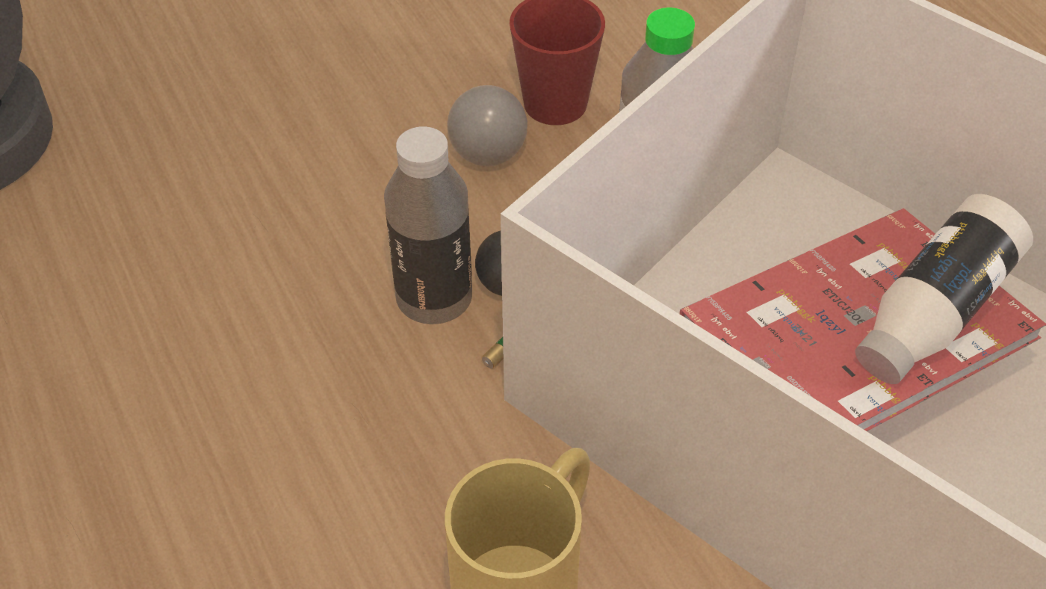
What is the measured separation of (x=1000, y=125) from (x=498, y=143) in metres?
0.326

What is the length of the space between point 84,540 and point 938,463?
503 mm

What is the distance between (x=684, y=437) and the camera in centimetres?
72.9

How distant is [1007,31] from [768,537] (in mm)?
537

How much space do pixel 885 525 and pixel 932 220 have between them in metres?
0.333

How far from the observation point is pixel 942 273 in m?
0.757

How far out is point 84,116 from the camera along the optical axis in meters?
1.010

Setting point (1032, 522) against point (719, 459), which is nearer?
point (719, 459)

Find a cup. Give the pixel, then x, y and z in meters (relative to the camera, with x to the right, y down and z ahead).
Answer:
[553,72], at (0.021, -0.155, 0.955)

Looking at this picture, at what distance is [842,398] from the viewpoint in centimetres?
76.2

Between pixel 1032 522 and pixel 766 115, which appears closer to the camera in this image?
pixel 1032 522

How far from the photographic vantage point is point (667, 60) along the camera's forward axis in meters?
0.853

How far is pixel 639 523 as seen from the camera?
2.599ft

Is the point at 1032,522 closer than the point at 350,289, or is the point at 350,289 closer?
the point at 1032,522

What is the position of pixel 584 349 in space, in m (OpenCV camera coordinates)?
(0.034, 0.030, 0.744)

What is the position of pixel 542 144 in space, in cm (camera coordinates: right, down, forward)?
(1.4, -10.9, 99.1)

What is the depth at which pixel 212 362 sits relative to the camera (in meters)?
0.866

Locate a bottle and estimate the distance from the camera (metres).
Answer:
(428, 229), 0.815 metres

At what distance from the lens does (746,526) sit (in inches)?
29.25
